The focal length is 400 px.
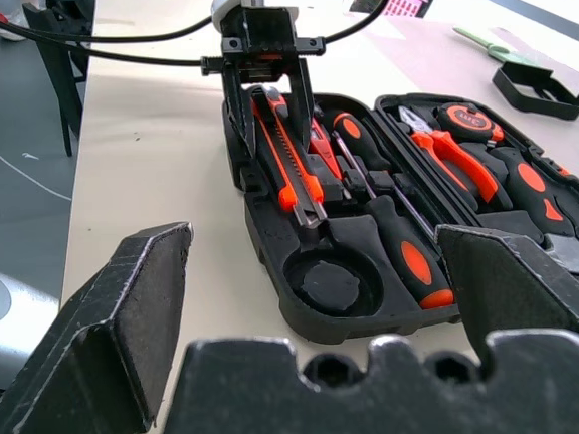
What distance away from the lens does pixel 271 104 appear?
32.1cm

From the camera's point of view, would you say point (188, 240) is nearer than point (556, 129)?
Yes

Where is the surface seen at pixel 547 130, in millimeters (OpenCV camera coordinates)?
(322, -109, 492)

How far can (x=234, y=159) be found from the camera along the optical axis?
280 millimetres

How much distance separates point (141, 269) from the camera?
0.068m

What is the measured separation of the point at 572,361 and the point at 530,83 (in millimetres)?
665

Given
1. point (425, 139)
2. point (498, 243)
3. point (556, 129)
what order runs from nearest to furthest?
point (498, 243), point (425, 139), point (556, 129)

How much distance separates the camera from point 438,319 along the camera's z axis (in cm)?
21.3

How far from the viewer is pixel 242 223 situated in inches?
10.86

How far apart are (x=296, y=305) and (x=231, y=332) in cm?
4.1

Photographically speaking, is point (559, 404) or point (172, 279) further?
point (172, 279)

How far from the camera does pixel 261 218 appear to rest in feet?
0.810

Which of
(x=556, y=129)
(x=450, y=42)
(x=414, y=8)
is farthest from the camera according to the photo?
(x=414, y=8)

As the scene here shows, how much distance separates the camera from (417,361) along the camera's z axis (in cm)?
4.9

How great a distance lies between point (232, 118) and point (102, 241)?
0.124 meters

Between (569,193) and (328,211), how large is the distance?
8.39 inches

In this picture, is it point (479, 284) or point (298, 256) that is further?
point (298, 256)

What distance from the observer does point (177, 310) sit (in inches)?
3.48

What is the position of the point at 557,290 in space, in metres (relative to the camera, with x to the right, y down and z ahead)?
(0.042, 0.012, 0.061)

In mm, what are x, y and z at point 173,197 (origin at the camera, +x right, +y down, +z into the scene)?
(-82, -14, 284)

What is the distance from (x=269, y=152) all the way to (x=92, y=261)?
0.135m

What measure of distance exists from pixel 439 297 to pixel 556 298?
16.9cm

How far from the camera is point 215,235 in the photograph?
26.3 centimetres
